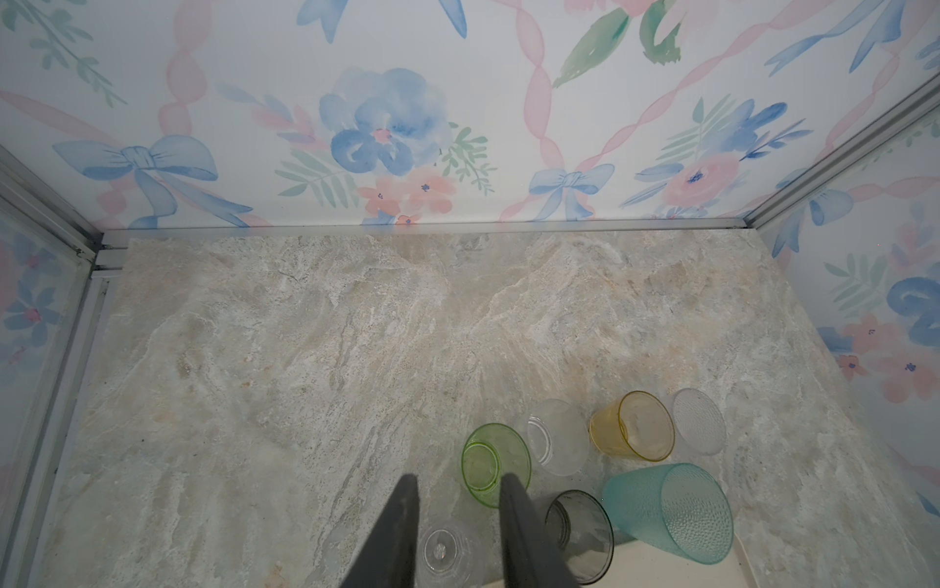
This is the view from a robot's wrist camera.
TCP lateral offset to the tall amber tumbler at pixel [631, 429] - 19.3 centimeters to the right
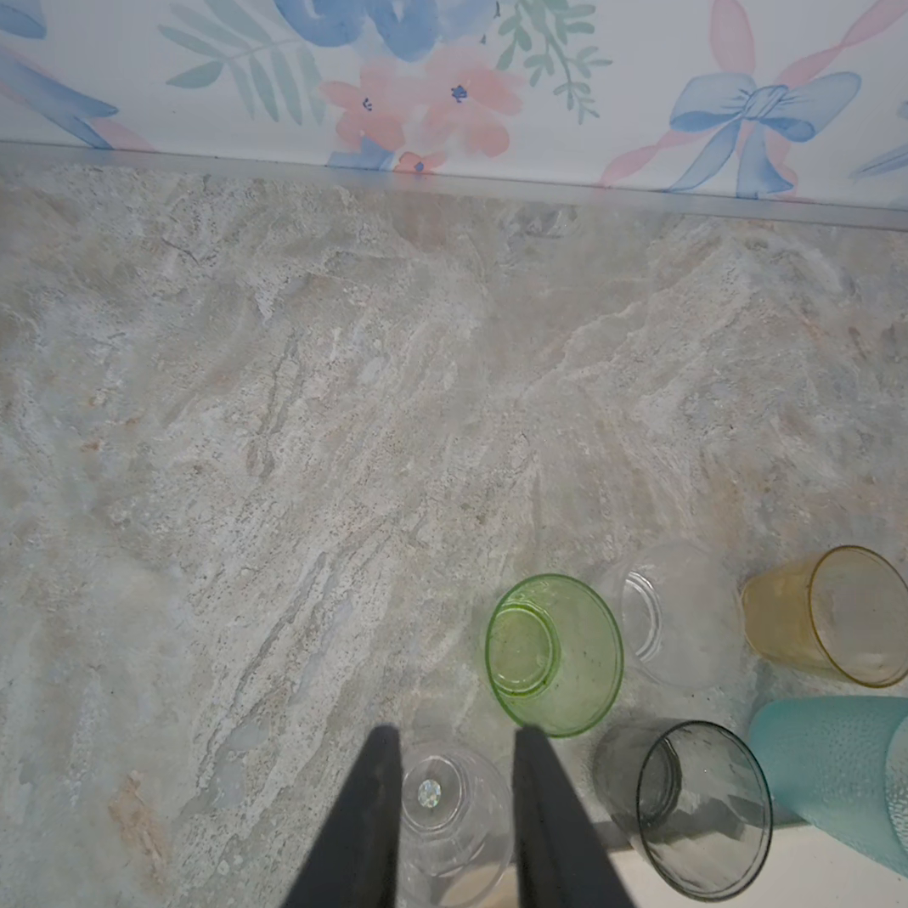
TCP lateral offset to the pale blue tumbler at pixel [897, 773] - 20.5 centimeters to the right
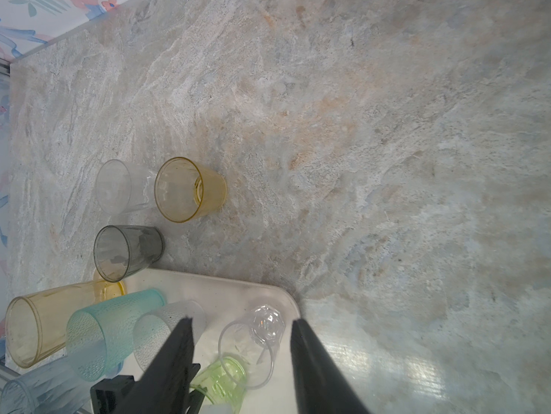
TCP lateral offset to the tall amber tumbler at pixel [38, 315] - 26.6 centimeters to the left
